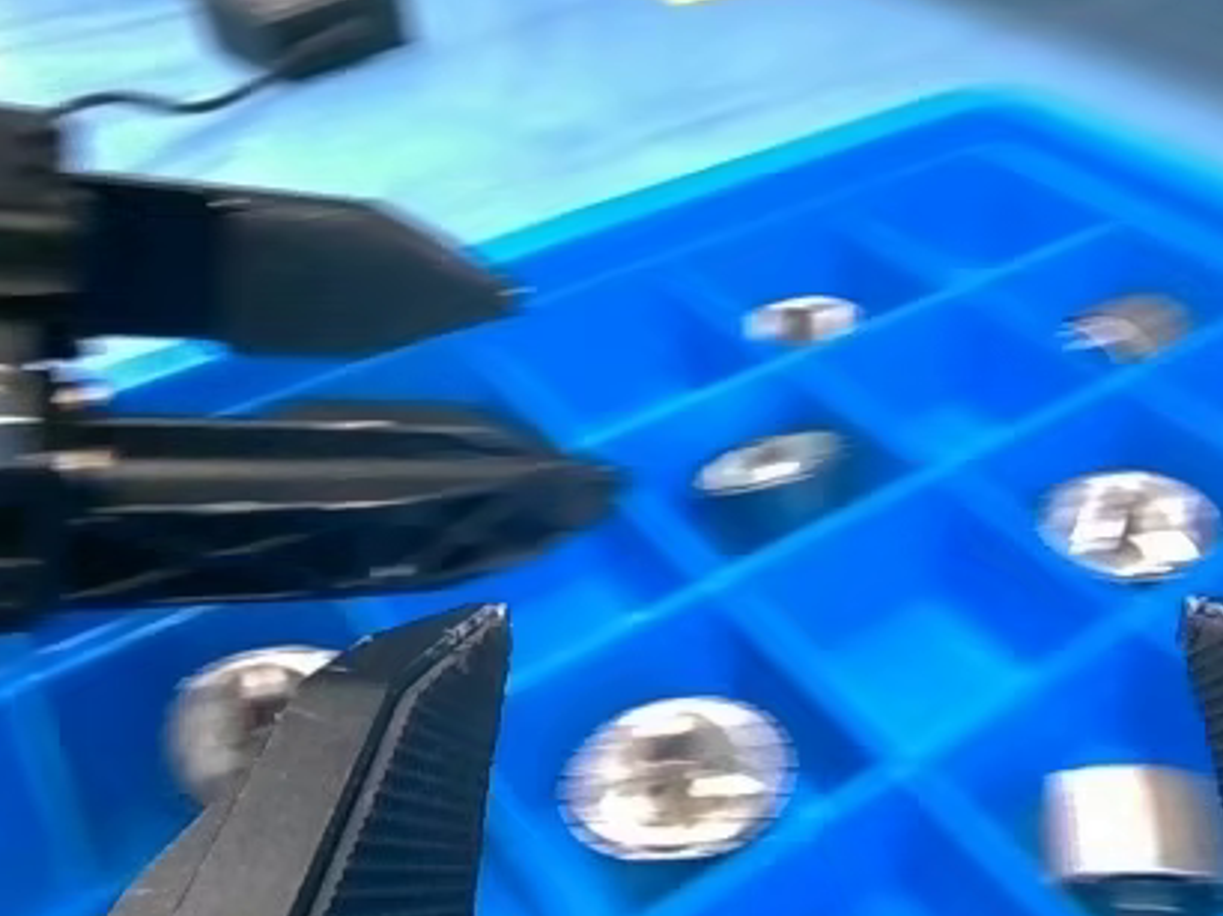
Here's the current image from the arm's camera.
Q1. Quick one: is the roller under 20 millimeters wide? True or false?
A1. false

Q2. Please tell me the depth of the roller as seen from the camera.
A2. 197 millimeters

